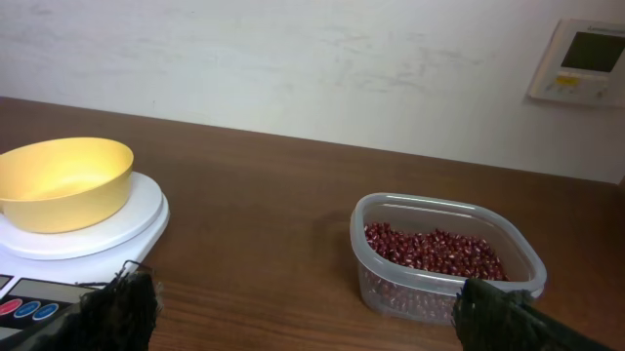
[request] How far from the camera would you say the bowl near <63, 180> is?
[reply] 13.3 in.
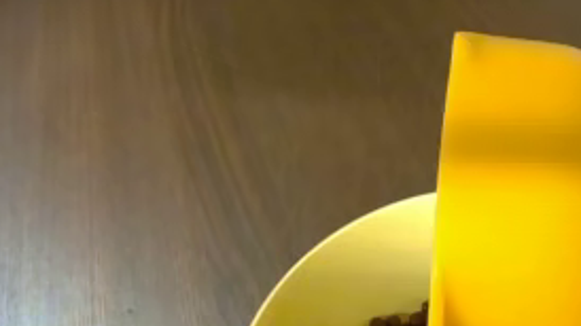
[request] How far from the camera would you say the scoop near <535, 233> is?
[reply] 3.5 in.
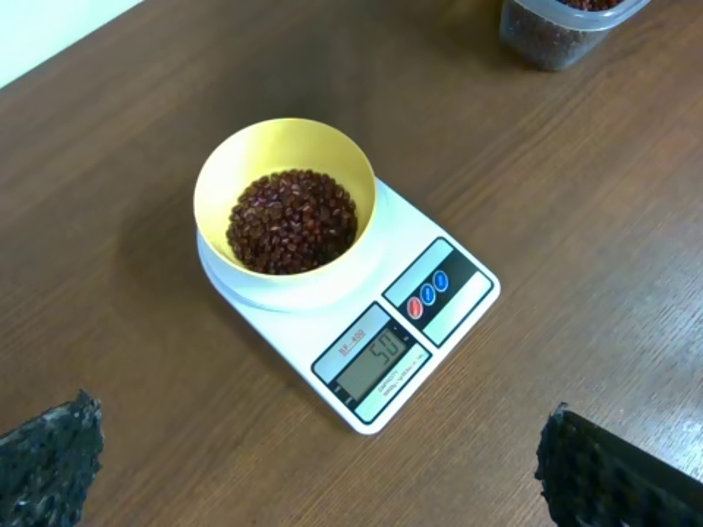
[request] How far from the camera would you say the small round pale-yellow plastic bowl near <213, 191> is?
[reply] 12.7 in.
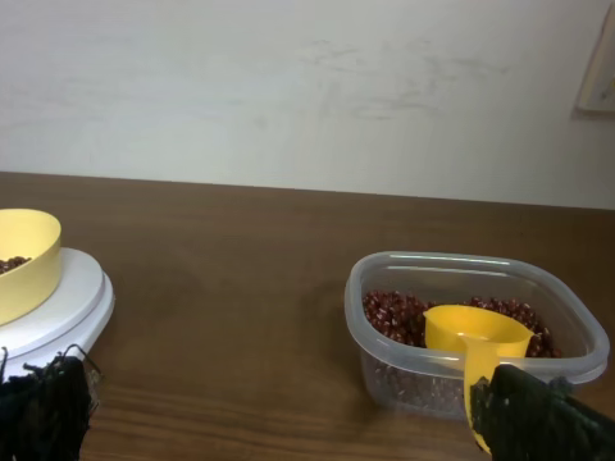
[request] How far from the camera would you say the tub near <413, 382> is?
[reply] 10.5 in.
